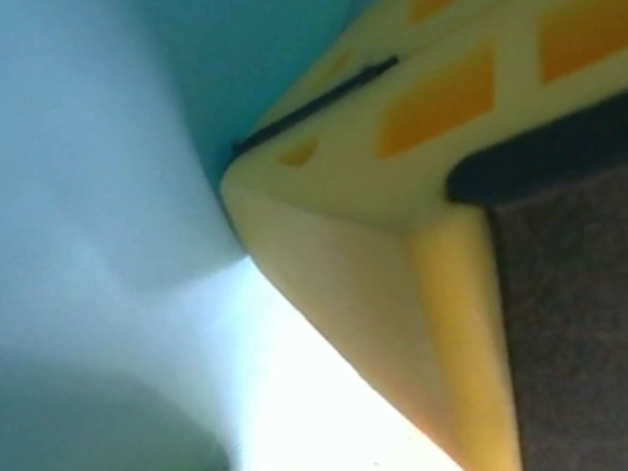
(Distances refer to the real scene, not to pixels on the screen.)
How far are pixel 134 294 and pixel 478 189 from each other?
0.144 ft

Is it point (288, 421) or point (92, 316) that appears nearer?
point (92, 316)

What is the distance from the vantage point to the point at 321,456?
0.104 m

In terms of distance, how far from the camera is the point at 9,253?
5.9cm

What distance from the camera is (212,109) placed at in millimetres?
71

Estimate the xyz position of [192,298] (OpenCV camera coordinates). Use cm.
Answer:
(-1.5, 0.7, 7.6)

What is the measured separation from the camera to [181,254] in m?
0.073

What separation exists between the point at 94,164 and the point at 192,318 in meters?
0.023

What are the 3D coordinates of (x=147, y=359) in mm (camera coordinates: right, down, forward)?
(-20, 15, 74)

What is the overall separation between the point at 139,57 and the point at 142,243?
0.019m

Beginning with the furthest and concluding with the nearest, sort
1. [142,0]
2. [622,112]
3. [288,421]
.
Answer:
[288,421] → [142,0] → [622,112]

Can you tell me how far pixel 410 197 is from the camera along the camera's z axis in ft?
0.144

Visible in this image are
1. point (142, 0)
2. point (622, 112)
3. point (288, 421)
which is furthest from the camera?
point (288, 421)

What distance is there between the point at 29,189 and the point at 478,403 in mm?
44

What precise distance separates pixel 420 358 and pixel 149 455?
0.142 feet

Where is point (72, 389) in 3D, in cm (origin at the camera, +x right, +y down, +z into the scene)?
(-2.7, 1.7, 6.8)

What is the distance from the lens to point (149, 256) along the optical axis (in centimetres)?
7.0

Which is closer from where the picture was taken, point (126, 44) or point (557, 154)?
point (557, 154)

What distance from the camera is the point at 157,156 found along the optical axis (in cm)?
6.8

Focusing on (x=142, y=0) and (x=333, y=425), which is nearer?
(x=142, y=0)

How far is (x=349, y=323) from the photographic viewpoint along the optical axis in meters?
0.062

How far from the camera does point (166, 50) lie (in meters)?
0.065
